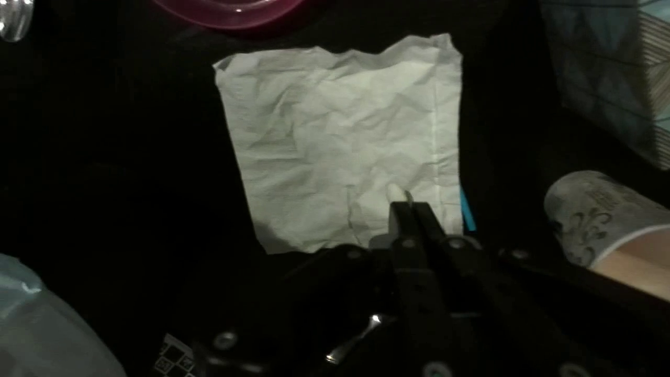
Q1. From the viewpoint of this shot, is the spot at (590, 187) under 700 mm away? Yes or no?
A1. Yes

Q2. Distance of the spot at (342, 353) from the lens?
A2. About 115 mm

Q3. how far away is the spot at (634, 19) from the camera in this shot
A3. About 172 mm

